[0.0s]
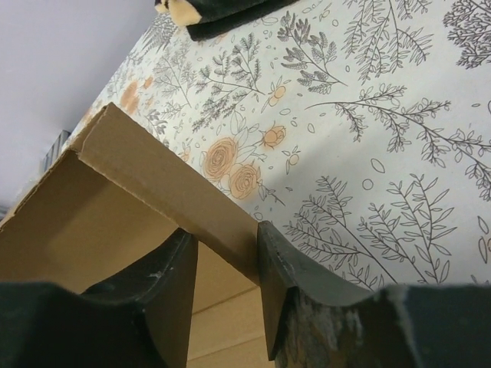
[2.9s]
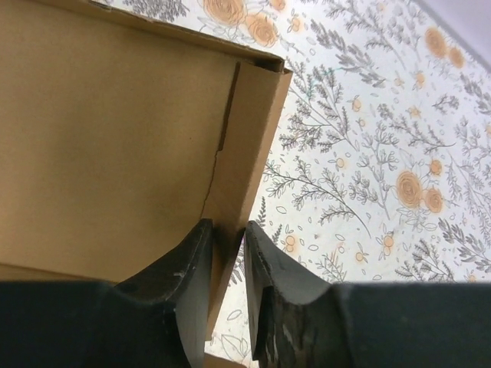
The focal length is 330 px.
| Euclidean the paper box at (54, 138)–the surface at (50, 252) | 0.058 metres |
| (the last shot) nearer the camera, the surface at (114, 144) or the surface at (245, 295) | The surface at (114, 144) |
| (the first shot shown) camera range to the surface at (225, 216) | 0.137 metres |
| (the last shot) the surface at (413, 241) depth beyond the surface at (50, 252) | 0.191 metres |
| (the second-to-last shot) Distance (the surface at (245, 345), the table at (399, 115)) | 0.156 metres |
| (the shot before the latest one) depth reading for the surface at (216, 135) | 0.290 metres |
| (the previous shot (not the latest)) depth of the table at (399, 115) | 0.182 metres |
